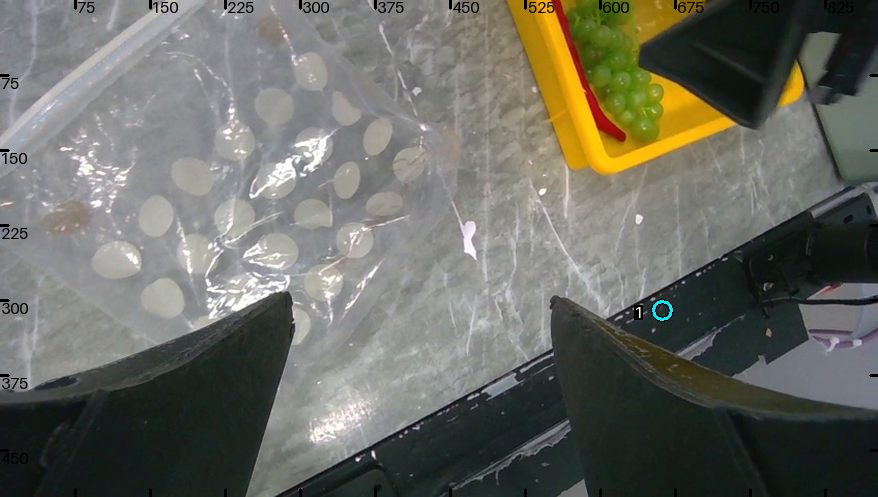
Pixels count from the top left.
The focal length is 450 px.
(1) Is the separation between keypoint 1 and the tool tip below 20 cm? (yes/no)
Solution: no
